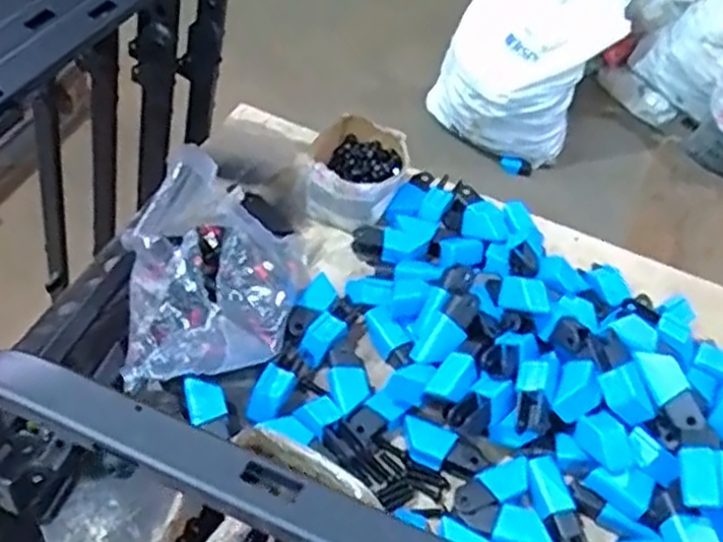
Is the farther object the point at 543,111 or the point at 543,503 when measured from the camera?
the point at 543,111

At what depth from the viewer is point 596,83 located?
2.690 meters

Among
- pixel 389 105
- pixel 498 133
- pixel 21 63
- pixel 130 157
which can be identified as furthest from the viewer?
pixel 498 133

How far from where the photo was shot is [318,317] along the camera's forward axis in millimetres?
807

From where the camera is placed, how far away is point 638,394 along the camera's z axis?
2.281ft

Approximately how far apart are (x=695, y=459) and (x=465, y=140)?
167.5 centimetres

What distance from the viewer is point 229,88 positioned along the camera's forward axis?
1.749m

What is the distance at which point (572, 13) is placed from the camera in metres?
2.053

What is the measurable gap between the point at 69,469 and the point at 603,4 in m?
1.848

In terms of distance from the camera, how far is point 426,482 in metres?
0.726

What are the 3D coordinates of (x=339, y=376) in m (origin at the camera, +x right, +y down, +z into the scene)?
(-0.022, 0.105, 0.775)

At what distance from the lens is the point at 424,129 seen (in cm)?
206.0

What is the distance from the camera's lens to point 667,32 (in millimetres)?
2431

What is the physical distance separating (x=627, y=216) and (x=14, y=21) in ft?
6.030

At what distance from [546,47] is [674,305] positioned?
4.690 feet

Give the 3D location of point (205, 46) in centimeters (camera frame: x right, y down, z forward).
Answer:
(-17.8, -25.7, 88.7)

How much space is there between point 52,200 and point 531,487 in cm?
76.5

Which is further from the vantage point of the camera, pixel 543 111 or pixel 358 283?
pixel 543 111

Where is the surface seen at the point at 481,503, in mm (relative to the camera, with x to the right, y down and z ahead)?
(108, 210, 698)

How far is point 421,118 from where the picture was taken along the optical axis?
2.038 metres

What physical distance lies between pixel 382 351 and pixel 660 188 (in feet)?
5.839

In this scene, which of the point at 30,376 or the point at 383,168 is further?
the point at 383,168

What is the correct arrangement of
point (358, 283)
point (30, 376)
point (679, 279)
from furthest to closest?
point (679, 279), point (358, 283), point (30, 376)
